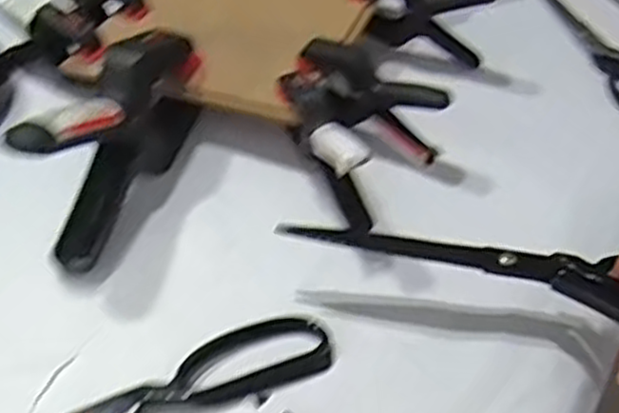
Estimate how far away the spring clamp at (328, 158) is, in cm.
48.2
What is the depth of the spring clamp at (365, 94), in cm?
50.7
